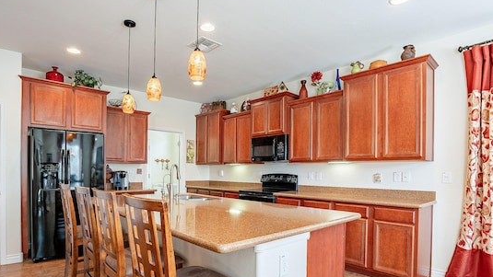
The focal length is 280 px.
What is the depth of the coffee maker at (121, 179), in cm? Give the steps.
Edge pixels: (120, 170), (120, 190)
Actual size ≈ 33.2 cm
Size in the image = 190 − 170 = 20 px
Depth = focal length × actual size ÷ size in the image = 280 × 33.2 ÷ 20 = 464.8 cm
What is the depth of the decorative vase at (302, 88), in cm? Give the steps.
Edge pixels: (303, 79), (303, 98)
Actual size ≈ 29.3 cm
Size in the image = 98 − 79 = 19 px
Depth = focal length × actual size ÷ size in the image = 280 × 29.3 ÷ 19 = 431.8 cm
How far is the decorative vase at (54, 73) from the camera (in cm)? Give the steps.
Edge pixels: (45, 75), (63, 75)
Actual size ≈ 25.7 cm
Size in the image = 63 − 45 = 18 px
Depth = focal length × actual size ÷ size in the image = 280 × 25.7 ÷ 18 = 399.8 cm
